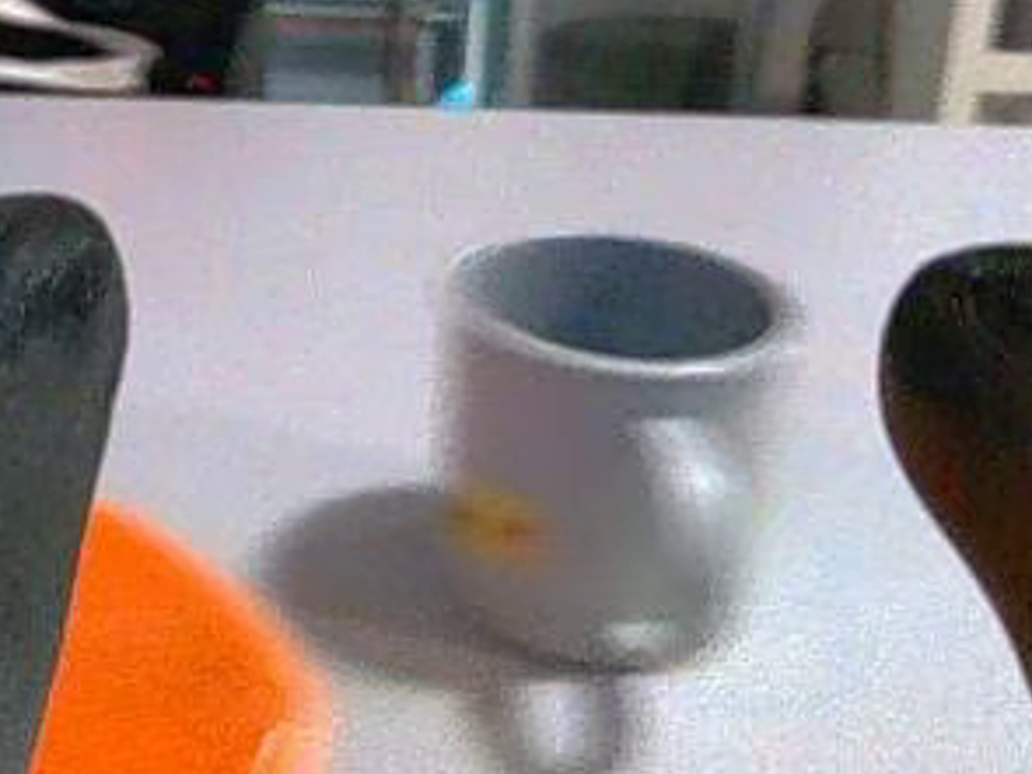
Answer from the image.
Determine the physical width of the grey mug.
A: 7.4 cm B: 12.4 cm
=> A
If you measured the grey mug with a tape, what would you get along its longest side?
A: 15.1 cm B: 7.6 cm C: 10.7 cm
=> C
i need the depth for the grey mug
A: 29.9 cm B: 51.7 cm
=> A
